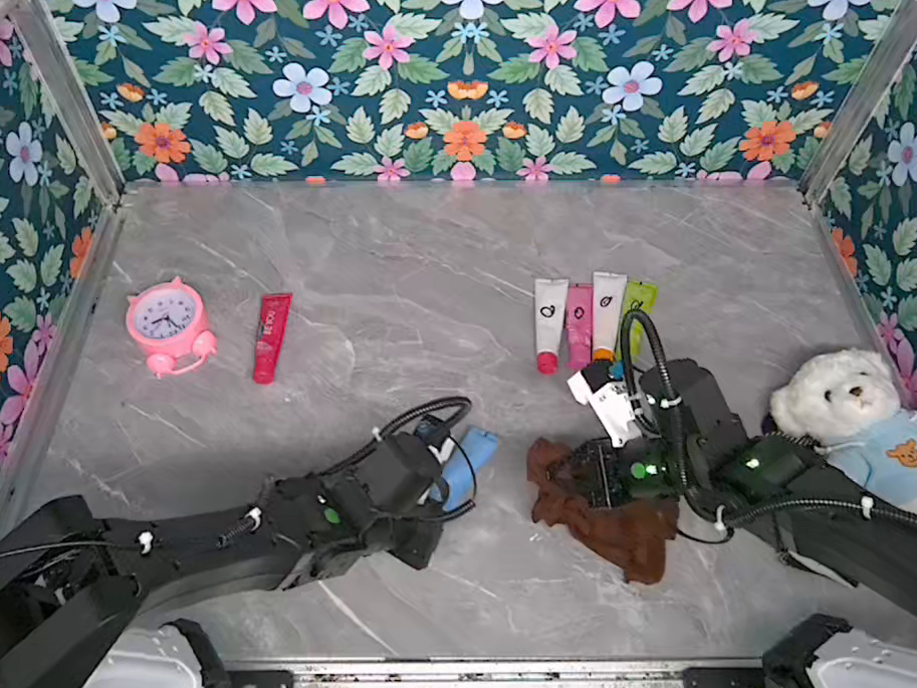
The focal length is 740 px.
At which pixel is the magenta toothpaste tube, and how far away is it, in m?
(275, 310), 1.055 m
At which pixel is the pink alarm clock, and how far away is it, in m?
(168, 320), 1.026 m
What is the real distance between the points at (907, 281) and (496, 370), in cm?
59.5
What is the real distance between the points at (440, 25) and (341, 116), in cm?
22.0
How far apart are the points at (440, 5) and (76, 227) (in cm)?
66.8
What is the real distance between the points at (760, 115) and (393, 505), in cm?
85.8
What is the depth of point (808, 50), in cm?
106.8
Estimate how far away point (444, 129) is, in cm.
117.2
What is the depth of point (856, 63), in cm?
108.0
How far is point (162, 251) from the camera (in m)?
1.154
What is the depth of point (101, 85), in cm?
111.3
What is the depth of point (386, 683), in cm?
77.8
